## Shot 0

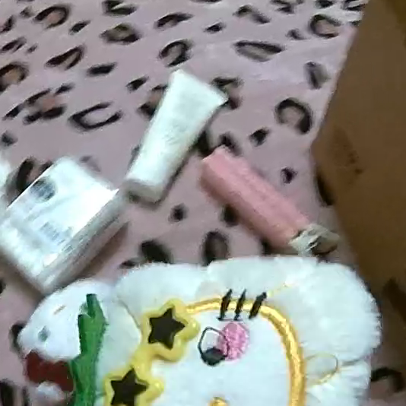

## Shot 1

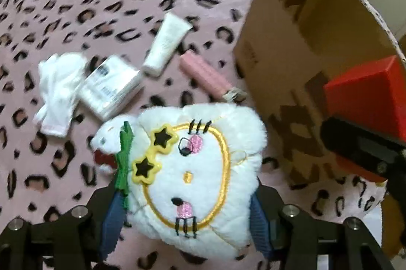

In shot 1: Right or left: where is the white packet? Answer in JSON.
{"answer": "left"}
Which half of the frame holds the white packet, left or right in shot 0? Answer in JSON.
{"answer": "left"}
